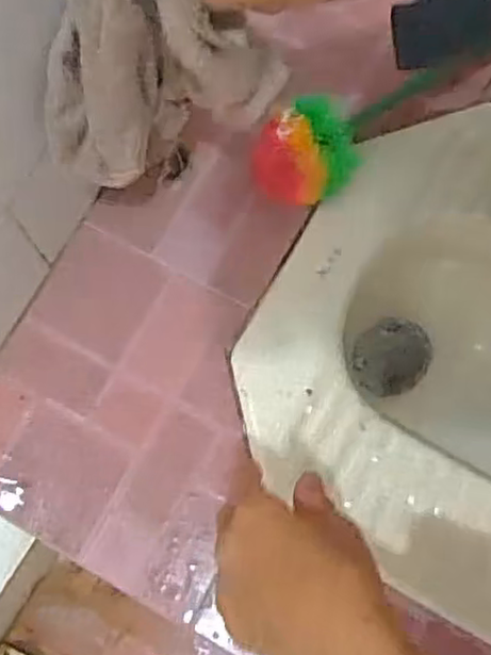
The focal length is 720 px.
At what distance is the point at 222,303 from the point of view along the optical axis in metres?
0.629

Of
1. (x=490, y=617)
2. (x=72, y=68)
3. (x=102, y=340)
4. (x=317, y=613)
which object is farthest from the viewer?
(x=102, y=340)

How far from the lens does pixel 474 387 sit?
70.9 cm

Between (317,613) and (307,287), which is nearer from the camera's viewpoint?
(317,613)

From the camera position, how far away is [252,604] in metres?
0.333

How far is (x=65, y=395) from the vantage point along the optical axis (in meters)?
0.595

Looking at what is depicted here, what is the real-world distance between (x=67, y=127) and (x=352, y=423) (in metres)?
0.314

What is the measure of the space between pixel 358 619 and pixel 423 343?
19.17 inches

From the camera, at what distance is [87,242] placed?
2.048ft

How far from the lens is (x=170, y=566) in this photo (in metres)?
0.557

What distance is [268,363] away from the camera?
0.599 m

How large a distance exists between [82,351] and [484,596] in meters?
0.374

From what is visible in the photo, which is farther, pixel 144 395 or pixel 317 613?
pixel 144 395

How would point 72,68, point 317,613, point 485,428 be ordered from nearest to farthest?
point 317,613 → point 72,68 → point 485,428

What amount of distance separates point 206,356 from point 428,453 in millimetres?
198

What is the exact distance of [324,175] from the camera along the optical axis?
574mm

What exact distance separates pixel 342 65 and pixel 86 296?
0.983 ft

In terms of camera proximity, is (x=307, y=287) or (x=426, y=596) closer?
(x=426, y=596)

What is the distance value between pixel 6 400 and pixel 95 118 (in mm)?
261

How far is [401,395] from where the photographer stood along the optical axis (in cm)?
75.6

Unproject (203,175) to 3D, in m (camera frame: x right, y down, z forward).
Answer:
(-0.038, -0.134, 0.638)

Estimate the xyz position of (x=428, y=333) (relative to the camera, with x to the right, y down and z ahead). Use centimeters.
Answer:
(18.5, 0.7, 74.9)

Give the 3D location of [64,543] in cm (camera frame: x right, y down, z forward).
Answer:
(-14.4, 17.3, 55.9)
